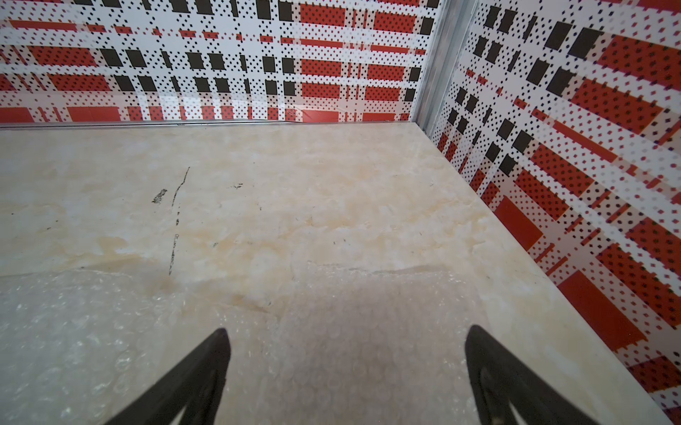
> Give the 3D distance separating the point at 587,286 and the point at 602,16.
about 0.243 meters
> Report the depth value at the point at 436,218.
about 0.286 meters
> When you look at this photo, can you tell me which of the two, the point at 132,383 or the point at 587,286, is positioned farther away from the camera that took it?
the point at 587,286
